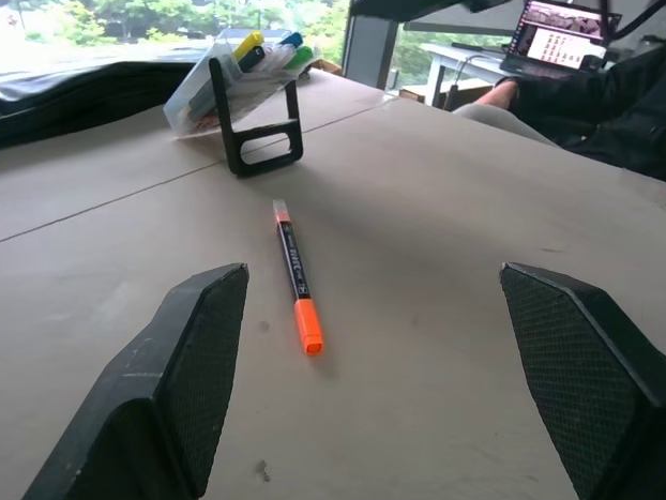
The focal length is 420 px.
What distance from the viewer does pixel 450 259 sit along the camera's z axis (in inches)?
11.77

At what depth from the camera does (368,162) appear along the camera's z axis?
431mm

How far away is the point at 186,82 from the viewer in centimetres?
35.8

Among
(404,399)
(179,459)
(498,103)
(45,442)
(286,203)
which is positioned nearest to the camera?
(179,459)

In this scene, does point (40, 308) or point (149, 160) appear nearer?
point (40, 308)

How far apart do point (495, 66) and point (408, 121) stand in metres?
0.81

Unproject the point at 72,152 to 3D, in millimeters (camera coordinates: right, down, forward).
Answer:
(-220, -82, 356)

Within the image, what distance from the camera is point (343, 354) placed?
0.692 ft

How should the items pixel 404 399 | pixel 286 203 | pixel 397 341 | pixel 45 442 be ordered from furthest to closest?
pixel 286 203
pixel 397 341
pixel 404 399
pixel 45 442

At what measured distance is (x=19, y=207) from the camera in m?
0.28

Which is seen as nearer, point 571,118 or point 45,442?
point 45,442

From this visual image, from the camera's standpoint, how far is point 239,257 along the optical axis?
0.27m

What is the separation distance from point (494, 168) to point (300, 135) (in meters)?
0.22

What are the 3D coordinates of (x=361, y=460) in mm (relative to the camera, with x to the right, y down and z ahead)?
(11, 83, 165)

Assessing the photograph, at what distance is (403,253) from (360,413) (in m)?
0.14

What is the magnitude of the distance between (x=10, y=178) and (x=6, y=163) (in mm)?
27

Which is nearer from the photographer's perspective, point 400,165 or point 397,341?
point 397,341

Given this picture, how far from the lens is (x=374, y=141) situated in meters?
0.48

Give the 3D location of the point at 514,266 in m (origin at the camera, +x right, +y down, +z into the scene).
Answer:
(0.043, 0.004, 0.100)

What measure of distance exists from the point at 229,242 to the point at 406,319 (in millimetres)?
124

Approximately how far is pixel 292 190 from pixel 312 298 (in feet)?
0.46

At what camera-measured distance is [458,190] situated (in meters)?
0.41

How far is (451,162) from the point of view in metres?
0.47
